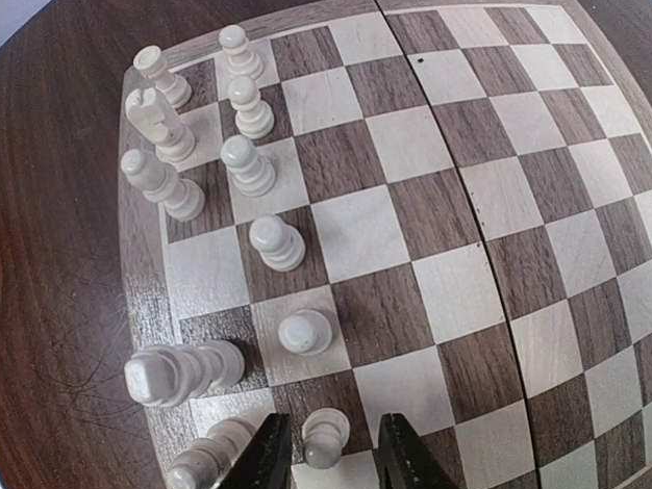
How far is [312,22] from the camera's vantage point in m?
0.154

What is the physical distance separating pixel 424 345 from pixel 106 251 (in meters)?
0.159

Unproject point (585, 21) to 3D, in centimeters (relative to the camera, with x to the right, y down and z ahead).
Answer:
(16.2, -14.0, 14.8)

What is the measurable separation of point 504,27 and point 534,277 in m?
0.133

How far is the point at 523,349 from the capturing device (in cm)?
11.1

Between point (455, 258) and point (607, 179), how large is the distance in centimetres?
8.9

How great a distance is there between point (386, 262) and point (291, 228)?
36 mm

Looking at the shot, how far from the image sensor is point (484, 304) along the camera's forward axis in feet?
0.382

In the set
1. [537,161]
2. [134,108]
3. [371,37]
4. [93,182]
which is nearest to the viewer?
[134,108]

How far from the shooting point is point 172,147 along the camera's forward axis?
0.440ft

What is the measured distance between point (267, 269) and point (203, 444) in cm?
6.4

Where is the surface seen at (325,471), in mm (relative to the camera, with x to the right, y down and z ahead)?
(0, 81, 108)

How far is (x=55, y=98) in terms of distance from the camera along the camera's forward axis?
19.6 cm

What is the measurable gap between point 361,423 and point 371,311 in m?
0.040

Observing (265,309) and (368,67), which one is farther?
(368,67)

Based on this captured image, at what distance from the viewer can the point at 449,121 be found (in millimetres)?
135

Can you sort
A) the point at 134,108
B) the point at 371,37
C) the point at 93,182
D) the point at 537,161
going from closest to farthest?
1. the point at 134,108
2. the point at 537,161
3. the point at 371,37
4. the point at 93,182

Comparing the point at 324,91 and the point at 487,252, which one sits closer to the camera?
the point at 487,252

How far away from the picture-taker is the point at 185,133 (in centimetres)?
13.4

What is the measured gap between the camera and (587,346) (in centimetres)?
10.8

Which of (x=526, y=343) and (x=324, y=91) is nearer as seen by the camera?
(x=526, y=343)

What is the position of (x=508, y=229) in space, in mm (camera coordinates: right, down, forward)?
(69, -6, 122)

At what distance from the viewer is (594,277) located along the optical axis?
11.5 centimetres
